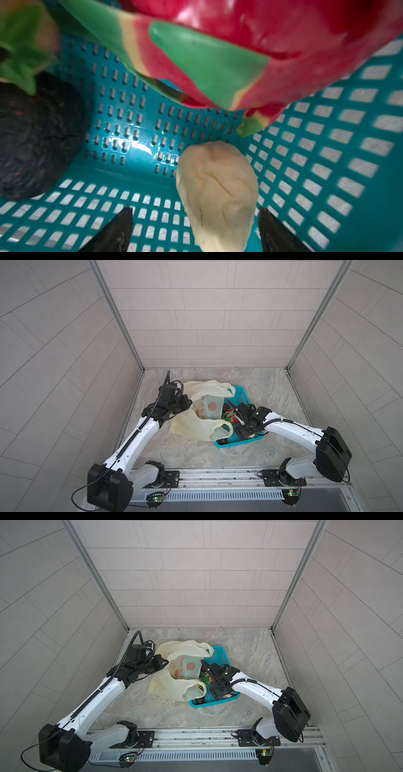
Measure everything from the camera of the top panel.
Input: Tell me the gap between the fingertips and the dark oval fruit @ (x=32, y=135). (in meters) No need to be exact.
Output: 0.11
